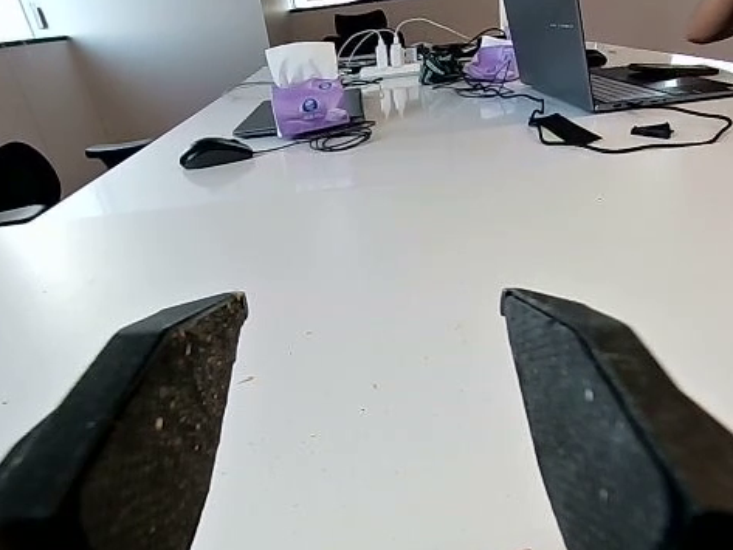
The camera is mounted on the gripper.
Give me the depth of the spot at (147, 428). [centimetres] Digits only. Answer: 6.2
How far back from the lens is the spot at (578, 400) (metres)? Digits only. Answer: 0.067
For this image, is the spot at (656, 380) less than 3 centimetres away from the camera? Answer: no
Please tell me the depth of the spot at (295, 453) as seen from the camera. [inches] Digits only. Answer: 9.3
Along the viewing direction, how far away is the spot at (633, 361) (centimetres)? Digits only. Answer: 6.4
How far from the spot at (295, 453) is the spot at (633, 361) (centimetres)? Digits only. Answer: 20.2
